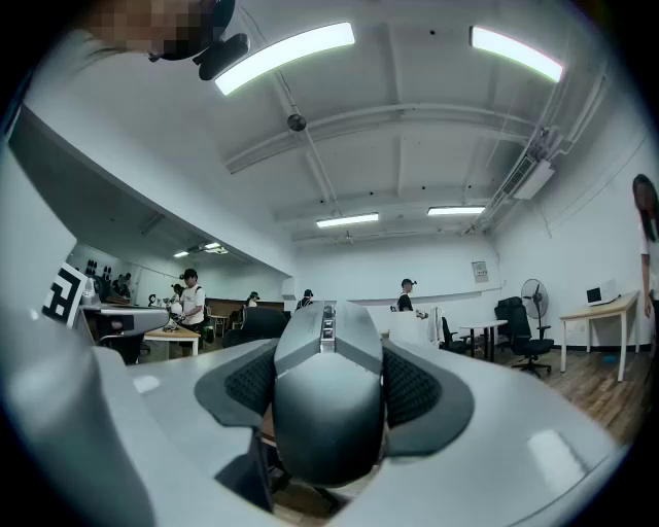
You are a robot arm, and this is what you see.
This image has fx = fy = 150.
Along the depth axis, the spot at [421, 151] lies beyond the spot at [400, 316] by 1.43 m.
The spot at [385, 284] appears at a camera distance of 3.96 m.
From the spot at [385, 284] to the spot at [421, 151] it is 3.10 m.
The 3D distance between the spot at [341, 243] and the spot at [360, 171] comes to 2.29 m.
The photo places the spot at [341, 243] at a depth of 4.62 m.
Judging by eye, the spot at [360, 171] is 2.63 m from the camera.
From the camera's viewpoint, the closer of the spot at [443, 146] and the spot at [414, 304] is the spot at [443, 146].
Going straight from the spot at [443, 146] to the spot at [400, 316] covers 3.00 m.
